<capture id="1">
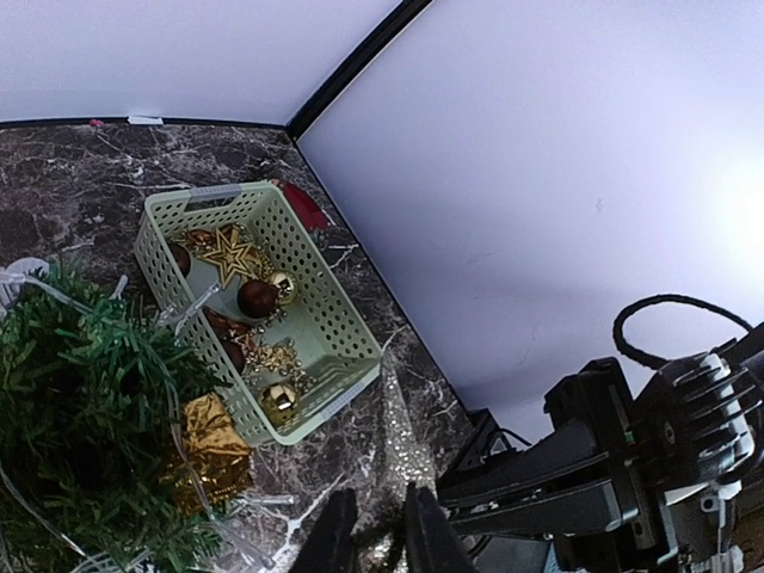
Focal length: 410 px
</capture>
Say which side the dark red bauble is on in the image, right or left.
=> Left
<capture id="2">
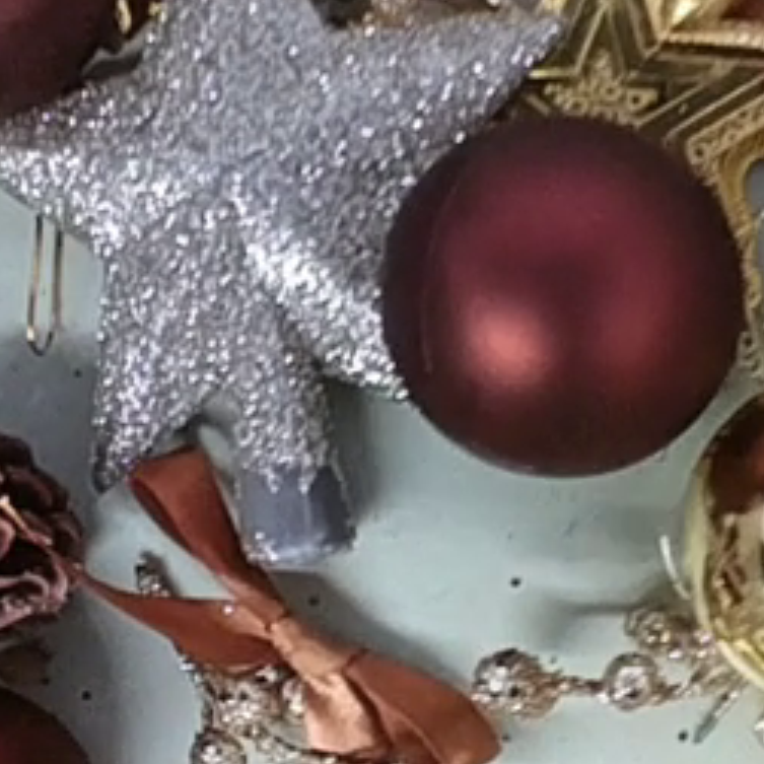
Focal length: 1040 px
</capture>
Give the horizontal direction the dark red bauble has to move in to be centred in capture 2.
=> Left
